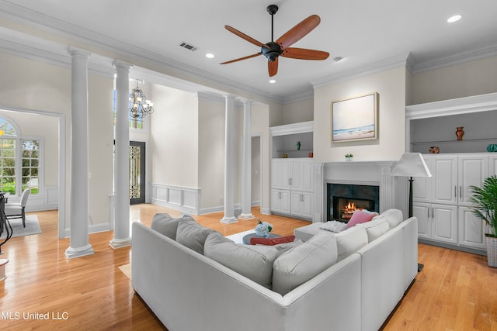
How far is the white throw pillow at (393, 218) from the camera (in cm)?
271.3
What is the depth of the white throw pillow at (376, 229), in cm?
224.6
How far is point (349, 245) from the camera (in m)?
1.856
